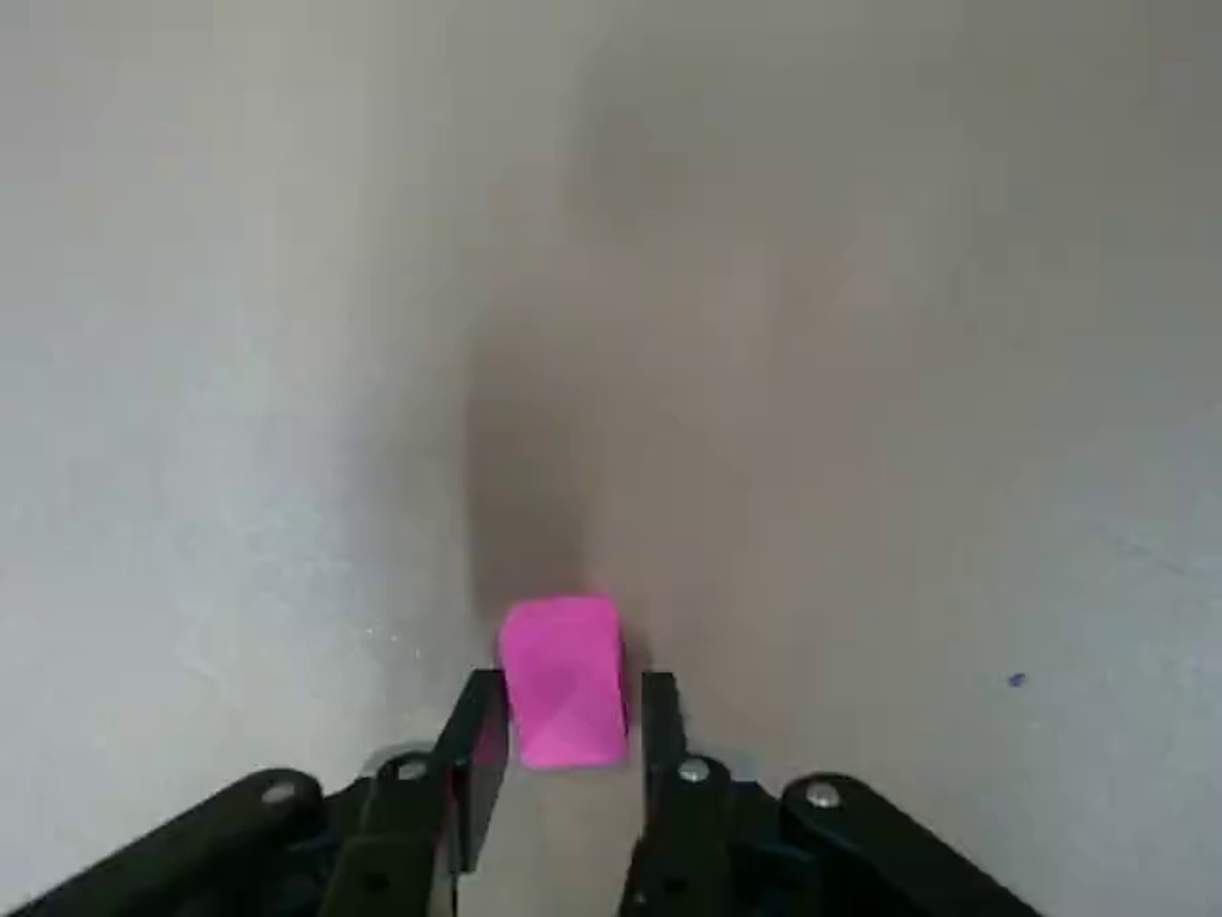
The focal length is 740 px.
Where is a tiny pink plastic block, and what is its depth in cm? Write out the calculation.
Pixel: (562, 650)
Edge pixels: (557, 599), (569, 767)
Apparent size = sqrt((569 - 557)^2 + (767 - 599)^2) = 168 px
Physical size: about 3.4 cm
Distance from the camera = focal length * physical size / apparent size = 740 * 3.4 / 168 = 15.0 cm
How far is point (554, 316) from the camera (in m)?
0.147
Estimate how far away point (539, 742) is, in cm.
15.1
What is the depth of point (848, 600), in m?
0.156
